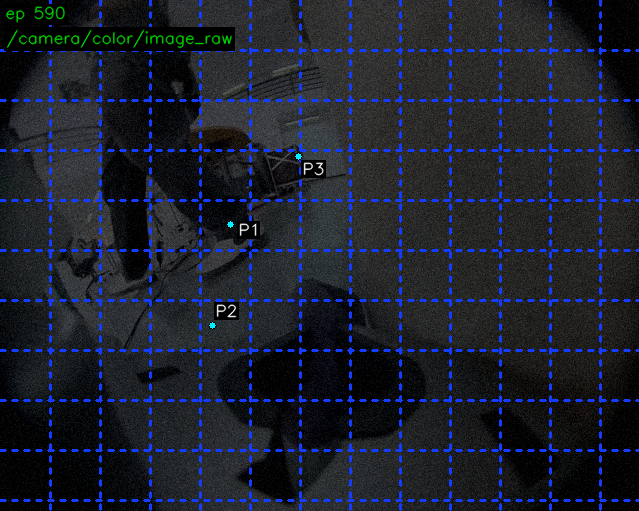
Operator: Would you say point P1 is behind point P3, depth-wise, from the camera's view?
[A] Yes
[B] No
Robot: B
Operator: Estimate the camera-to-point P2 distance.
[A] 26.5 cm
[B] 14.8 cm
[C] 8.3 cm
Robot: A
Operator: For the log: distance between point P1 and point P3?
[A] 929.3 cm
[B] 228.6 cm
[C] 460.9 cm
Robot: B
